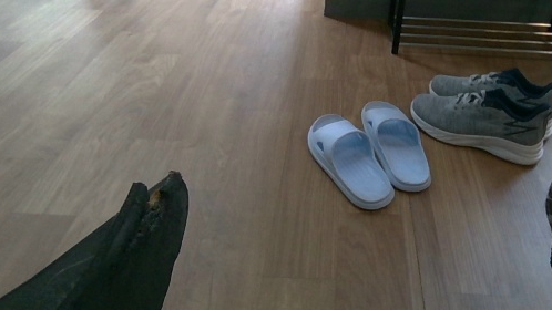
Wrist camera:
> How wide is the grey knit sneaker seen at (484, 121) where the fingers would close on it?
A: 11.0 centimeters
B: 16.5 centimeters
A: 11.0 centimeters
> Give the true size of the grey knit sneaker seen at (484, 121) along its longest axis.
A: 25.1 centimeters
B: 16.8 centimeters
A: 25.1 centimeters
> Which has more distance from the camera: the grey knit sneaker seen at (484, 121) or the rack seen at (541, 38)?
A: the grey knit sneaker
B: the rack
B: the rack
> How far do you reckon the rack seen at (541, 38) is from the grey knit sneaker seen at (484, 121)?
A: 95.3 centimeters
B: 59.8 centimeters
B: 59.8 centimeters
